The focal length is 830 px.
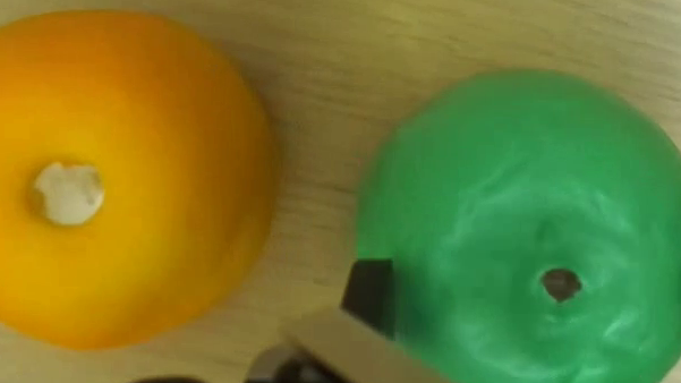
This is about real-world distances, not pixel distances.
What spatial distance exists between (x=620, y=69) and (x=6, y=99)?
14.6cm

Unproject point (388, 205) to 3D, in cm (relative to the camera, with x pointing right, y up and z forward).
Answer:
(1.0, -0.3, 17.1)

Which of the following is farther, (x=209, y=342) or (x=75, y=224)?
(x=209, y=342)

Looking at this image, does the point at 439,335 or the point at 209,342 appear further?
the point at 209,342

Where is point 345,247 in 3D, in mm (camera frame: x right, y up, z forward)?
(2, -15, 232)

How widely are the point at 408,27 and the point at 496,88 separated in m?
0.05

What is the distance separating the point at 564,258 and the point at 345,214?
0.09 meters

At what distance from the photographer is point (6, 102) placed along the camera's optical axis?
0.18 metres

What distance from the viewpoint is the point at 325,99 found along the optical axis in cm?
22.6

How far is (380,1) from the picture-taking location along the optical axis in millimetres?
220

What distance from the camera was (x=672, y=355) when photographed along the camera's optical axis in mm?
159

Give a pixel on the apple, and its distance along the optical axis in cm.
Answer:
(536, 214), 15.2 cm

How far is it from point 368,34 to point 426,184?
7.2 cm

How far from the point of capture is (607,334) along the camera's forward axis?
0.508 ft

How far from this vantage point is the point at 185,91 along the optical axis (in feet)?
0.60

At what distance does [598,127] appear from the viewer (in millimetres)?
161

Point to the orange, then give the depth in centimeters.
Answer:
(90,180), 17.9 centimeters

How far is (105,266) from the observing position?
0.589 ft

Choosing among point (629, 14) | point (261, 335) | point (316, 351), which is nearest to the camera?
point (316, 351)
